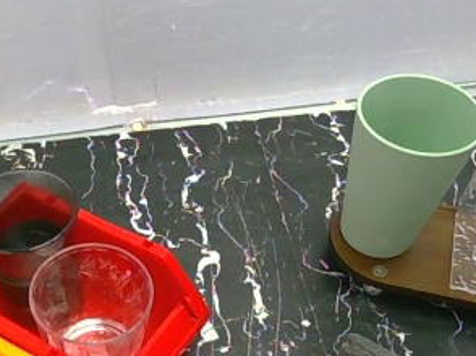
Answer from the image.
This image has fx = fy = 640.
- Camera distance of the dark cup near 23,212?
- It's about 49.9 cm away.
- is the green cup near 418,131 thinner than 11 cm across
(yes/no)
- Yes.
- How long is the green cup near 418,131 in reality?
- 13.6 cm, roughly.
